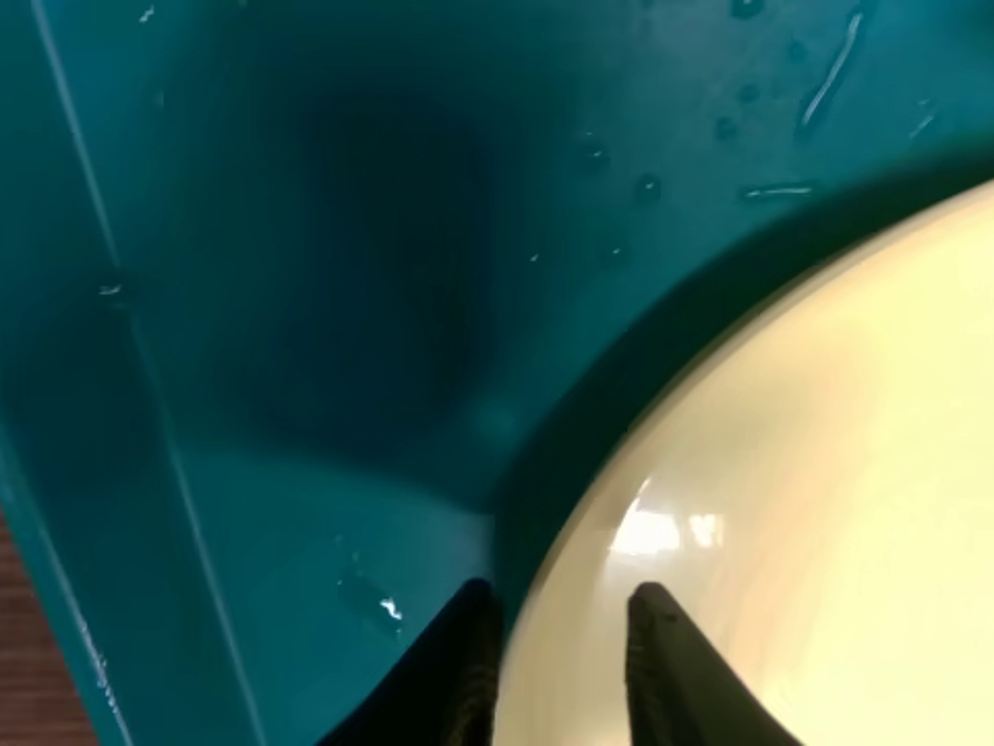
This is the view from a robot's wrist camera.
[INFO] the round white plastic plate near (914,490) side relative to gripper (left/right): Right
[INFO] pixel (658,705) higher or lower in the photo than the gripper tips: Lower
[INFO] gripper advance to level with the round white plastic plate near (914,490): 23 millimeters
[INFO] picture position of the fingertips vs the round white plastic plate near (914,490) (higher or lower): Lower
